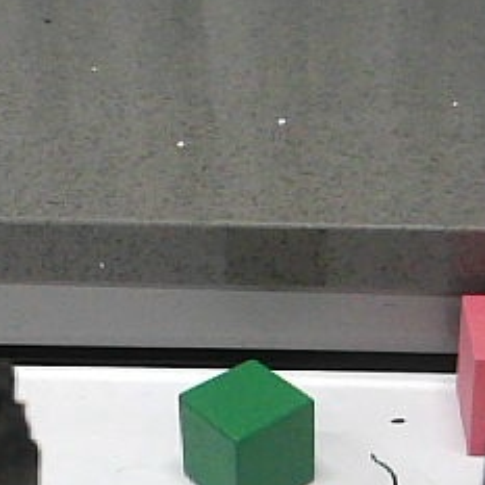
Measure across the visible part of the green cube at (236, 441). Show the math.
Actual span ~ 6.4 cm
Opposite edges: (182, 441), (313, 441)
Span in pixels = 313 - 182 = 131 px
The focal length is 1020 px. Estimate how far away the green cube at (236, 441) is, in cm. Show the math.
Depth = focal length * actual span / span in pixels = 1020 * 6.4 / 131 = 49.8 cm
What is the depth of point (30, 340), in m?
0.602
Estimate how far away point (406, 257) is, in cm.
55.7
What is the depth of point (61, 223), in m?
0.561
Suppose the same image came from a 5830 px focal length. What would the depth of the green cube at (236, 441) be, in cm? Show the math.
Depth = focal length * actual span / span in pixels = 5830 * 6.4 / 131 = 284.8 cm
